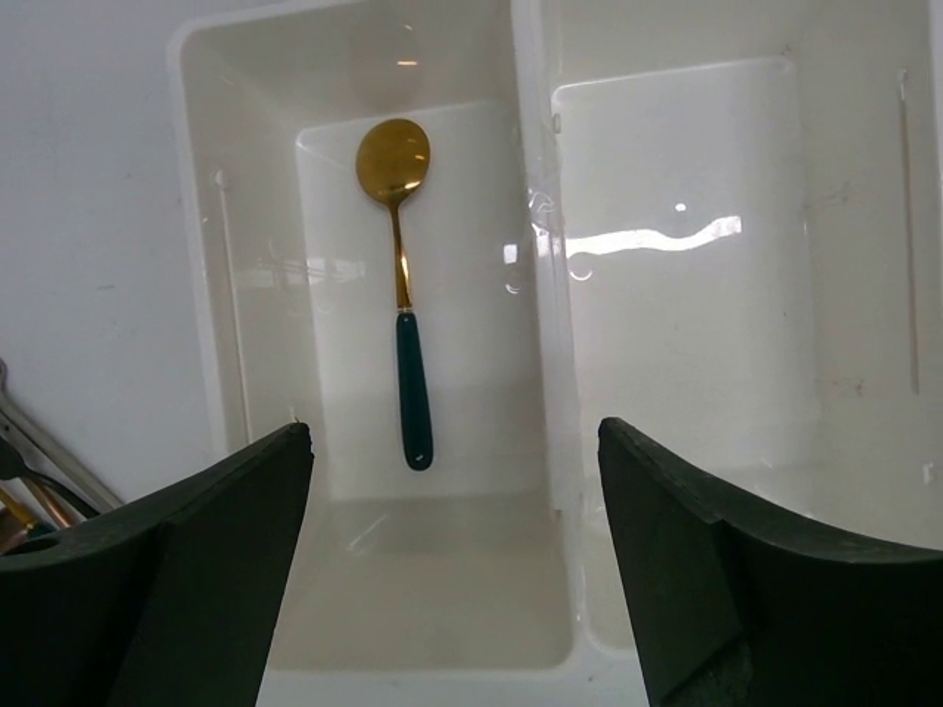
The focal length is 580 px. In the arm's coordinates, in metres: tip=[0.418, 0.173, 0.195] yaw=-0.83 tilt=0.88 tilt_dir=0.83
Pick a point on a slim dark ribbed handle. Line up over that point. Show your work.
Slim dark ribbed handle: at (414, 396)
Going straight down, the gripper lands at: (501, 394)
Error right in the picture ≈ -0.046 m
Error up in the picture ≈ 0.000 m
Picture right, in the arm's axes = (cos(yaw), sin(yaw)) = (cos(-0.83), sin(-0.83)) = (0.675, -0.738)
Picture up, in the arm's axes = (-sin(yaw), cos(yaw)) = (0.738, 0.675)
Move = error right × picture right + error up × picture up = -0.046 × (0.675, -0.738) + 0.000 × (0.738, 0.675) = (-0.031, 0.034) m
Goal = tip + move = (0.418, 0.173) + (-0.031, 0.034) = (0.387, 0.207) m
Length of the move = √((-0.031)² + 0.034²) = 0.046 m
Lined up to begin with (within 0.02 m)? 0.046 ≥ 0.02, so no
